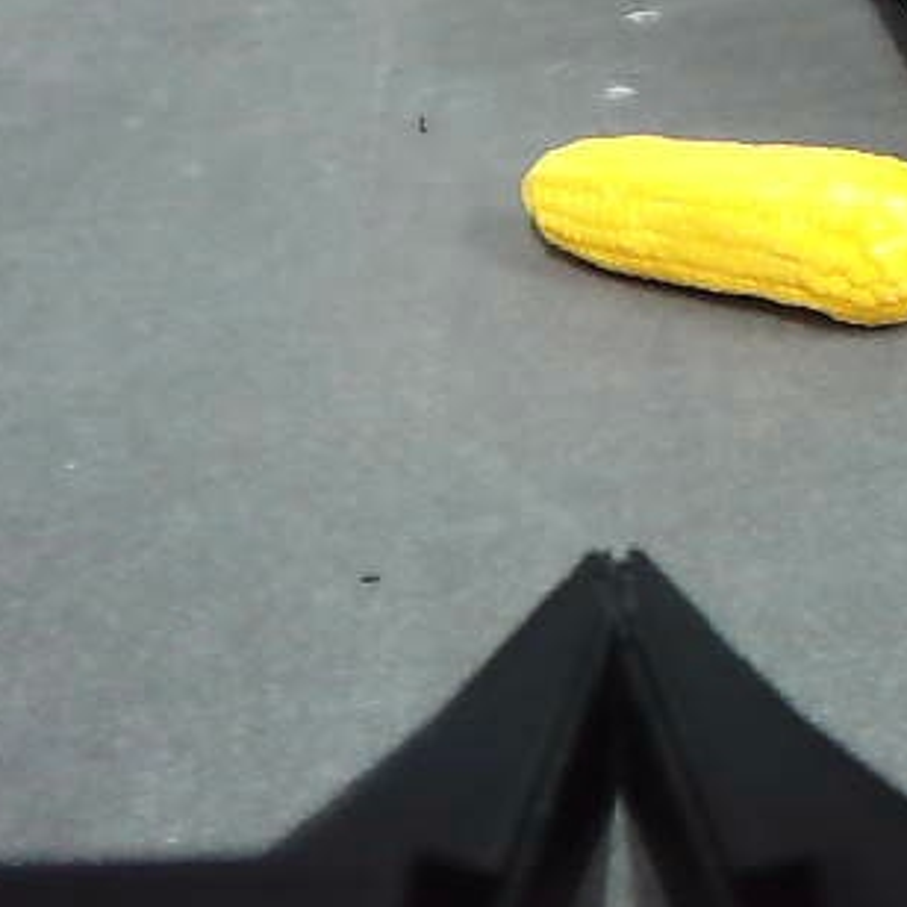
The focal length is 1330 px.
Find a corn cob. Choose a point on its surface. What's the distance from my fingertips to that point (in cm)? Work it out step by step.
Where the fingertips would meet: at (625, 647), depth ≈ 12.3 cm
Corn cob: at (743, 228), depth ≈ 35.7 cm
Forward = object depth - fingertip depth = 35.7 - 12.3 = 23.4 cm
Right of the fingertips ≈ 3.4 cm
Down from the fingertips ≈ -5.6 cm
Straight-line distance = sqrt(forward^2 + right^2 + down^2) = sqrt(23.4^2 + 3.4^2 + (-5.6)^2) = 24.3 cm
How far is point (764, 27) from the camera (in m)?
0.553
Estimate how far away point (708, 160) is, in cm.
37.2
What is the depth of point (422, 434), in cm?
34.2
